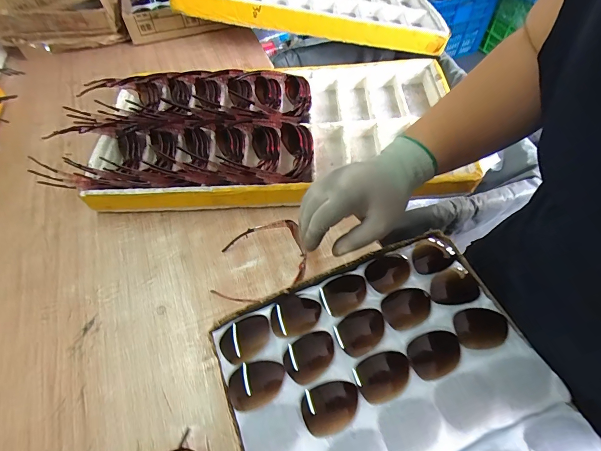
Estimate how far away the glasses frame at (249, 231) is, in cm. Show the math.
Endpoints: (221, 252), (307, 252)
Real span ≈ 13.9 cm
Span in pixels = 307 - 221 = 86 px
Focal length ≈ 340 px
Depth = focal length × real span / span in pixels = 340 × 13.9 / 86 = 55.0 cm
